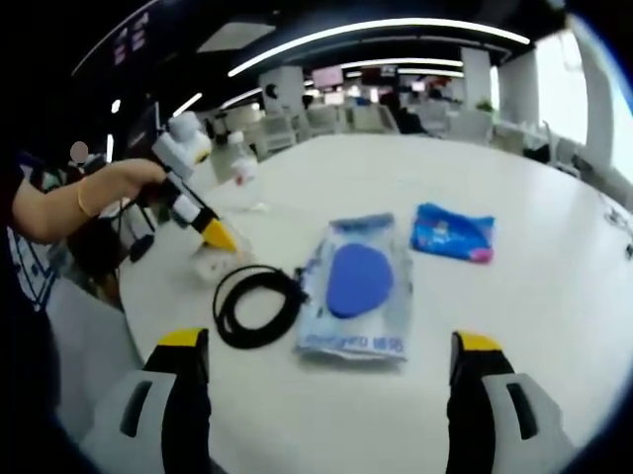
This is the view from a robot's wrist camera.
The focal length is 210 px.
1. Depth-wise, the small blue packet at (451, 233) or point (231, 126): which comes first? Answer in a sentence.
The nearer one is the small blue packet at (451, 233).
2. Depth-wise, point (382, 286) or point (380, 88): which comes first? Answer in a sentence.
The nearer one is point (382, 286).
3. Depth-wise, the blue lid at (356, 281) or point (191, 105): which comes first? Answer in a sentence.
The nearer one is the blue lid at (356, 281).
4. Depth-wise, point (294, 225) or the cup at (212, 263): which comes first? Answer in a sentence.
The nearer one is the cup at (212, 263).
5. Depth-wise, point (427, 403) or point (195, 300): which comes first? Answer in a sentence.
The nearer one is point (427, 403).
